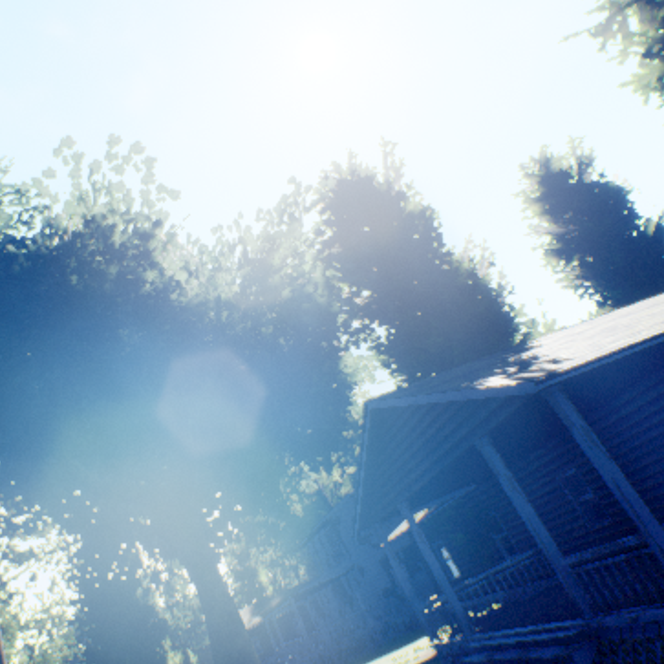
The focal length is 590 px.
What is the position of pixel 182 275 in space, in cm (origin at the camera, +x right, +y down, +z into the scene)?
(-768, -286, 2868)

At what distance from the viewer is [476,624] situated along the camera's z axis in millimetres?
17481

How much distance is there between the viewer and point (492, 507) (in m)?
21.8

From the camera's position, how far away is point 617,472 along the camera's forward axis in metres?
9.51

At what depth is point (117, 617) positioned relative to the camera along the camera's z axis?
68.7 feet

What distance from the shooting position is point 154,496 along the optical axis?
31.1m

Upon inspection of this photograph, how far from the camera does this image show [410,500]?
1682cm

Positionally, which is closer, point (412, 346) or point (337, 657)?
point (412, 346)

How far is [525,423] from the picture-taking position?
515 inches

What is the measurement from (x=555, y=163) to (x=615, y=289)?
7.74m

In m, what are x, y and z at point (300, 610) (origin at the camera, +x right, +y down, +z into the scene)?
(-3.72, 29.60, 62.91)

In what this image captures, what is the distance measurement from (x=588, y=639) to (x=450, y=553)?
1507 centimetres

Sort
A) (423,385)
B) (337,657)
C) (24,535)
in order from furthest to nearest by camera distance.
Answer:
(24,535), (337,657), (423,385)

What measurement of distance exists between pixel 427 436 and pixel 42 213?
24.3 meters

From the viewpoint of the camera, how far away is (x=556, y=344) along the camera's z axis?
13.6m

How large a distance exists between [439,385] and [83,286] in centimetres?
1787

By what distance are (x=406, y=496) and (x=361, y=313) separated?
43.9 feet

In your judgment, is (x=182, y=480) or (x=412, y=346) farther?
(x=182, y=480)

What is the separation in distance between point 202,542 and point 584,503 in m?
19.9

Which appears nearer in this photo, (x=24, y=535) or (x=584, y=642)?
(x=584, y=642)

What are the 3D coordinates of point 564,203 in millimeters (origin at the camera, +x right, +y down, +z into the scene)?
(11017, -6279, 30890)

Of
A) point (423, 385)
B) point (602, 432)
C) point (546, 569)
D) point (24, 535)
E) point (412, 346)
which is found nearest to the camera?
point (423, 385)

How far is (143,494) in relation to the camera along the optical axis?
30.6 metres
